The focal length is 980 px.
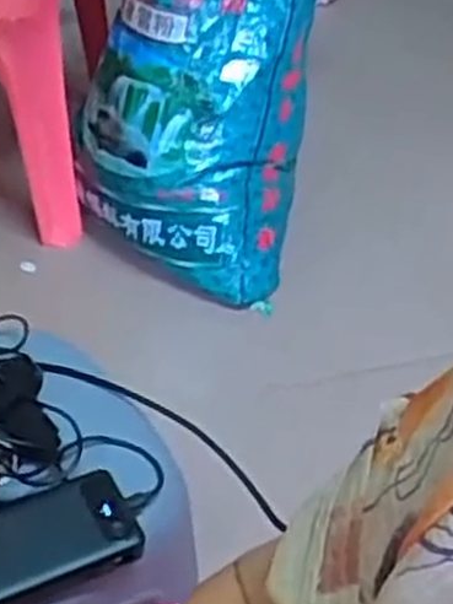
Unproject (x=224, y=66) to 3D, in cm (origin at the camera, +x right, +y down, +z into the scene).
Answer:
(-0.4, -26.0, 110.2)

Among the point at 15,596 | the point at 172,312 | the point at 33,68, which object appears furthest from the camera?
the point at 172,312

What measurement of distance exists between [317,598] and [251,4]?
33.62 inches

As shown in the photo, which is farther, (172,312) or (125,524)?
(172,312)

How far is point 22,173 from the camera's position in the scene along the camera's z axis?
1300 millimetres

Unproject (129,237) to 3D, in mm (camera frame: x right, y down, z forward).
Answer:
(-124, -81, 1237)

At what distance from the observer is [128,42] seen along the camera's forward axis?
111.8cm

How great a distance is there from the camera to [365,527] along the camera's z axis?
322 mm

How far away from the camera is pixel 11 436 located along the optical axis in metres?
0.717

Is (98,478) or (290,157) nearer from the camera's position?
(98,478)

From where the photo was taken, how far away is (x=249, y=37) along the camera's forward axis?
1.094m

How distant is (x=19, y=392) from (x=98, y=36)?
31.13 inches

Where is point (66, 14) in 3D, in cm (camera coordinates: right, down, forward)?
(-25.2, -45.1, 154.2)

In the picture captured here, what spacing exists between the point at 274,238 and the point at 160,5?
31.8 centimetres

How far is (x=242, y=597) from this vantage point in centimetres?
39.5

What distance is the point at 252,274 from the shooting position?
1.227 meters

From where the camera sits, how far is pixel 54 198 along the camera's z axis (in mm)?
1324

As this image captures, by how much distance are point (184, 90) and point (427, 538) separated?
0.916 metres

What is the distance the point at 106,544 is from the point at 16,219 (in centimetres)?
76.5

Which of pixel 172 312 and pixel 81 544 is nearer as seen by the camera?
pixel 81 544

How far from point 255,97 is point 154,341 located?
96.5 cm

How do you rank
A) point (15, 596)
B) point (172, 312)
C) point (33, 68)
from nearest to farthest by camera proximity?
point (15, 596) → point (33, 68) → point (172, 312)

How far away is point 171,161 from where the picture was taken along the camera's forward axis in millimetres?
1157
